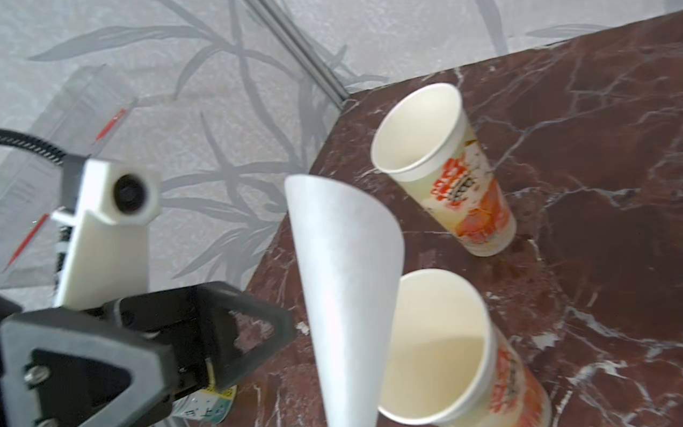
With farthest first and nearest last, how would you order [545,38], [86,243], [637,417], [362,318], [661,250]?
1. [545,38]
2. [661,250]
3. [637,417]
4. [86,243]
5. [362,318]

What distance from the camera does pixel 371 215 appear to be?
0.270 feet

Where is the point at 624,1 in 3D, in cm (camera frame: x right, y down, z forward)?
(33.8, -23.2, 45.2)

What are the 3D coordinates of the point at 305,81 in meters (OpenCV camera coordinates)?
(-0.079, -0.271, 0.851)

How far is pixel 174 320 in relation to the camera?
0.716ft

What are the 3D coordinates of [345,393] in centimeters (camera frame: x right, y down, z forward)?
(0.1, 3.6, 7.3)

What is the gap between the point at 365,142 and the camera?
0.698 metres

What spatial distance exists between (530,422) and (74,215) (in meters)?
0.317

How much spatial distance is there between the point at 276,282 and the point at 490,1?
20.80 inches

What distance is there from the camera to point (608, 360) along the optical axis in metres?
0.278

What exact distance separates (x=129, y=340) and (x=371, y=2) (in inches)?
25.39

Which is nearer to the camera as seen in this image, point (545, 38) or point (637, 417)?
point (637, 417)

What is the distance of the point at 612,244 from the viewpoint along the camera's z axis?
324mm

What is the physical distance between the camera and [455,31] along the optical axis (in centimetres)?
60.8

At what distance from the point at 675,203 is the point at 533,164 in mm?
140

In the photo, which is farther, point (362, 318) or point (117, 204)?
point (117, 204)

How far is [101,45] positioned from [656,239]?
781 millimetres

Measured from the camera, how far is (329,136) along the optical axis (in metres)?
0.813

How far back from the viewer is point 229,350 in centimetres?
22.9

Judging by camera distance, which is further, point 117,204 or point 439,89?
point 439,89

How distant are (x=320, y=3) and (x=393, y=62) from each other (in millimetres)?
166

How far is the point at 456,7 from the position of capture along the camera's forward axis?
0.574 m

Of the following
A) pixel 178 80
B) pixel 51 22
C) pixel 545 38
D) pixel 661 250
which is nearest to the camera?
pixel 661 250
